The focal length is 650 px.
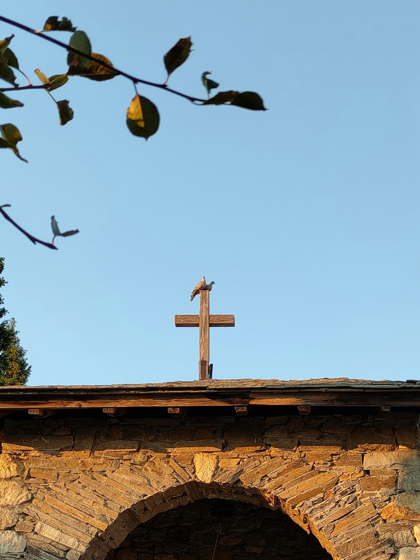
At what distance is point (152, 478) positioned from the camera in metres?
5.00

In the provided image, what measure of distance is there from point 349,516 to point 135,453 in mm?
1686

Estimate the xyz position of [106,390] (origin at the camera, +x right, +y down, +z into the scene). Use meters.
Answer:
(-0.79, 0.85, 4.98)

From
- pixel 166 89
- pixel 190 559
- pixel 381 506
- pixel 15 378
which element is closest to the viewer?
pixel 166 89

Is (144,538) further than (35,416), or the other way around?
(144,538)

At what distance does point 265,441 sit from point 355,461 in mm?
687

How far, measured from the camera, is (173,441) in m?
5.18

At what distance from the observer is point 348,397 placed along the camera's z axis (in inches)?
189

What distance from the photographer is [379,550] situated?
4.54 m

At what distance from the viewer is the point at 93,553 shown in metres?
4.92

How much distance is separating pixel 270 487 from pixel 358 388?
1.00 meters

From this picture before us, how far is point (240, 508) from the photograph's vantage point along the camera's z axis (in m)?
6.61

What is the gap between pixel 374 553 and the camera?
4539 millimetres

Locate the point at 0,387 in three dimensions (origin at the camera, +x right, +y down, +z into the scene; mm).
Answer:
(-1632, 841, 5090)

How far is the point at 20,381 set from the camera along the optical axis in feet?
40.3

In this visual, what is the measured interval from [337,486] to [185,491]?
3.79 ft

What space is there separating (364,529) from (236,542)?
2240mm

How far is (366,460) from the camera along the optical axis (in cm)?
489

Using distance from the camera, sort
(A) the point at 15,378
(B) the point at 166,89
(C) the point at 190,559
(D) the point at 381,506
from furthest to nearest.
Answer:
1. (A) the point at 15,378
2. (C) the point at 190,559
3. (D) the point at 381,506
4. (B) the point at 166,89

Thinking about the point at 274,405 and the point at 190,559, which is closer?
the point at 274,405

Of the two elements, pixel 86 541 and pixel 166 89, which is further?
pixel 86 541

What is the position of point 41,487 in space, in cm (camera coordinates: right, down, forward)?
(-131, 161, 508)

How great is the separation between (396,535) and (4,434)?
3.14m
